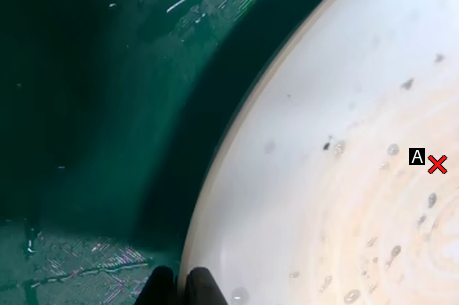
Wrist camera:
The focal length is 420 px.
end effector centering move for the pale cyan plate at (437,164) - Right by 2.7 in; up by 0.7 in.
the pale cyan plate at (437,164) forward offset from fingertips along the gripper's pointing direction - 1.0 in.
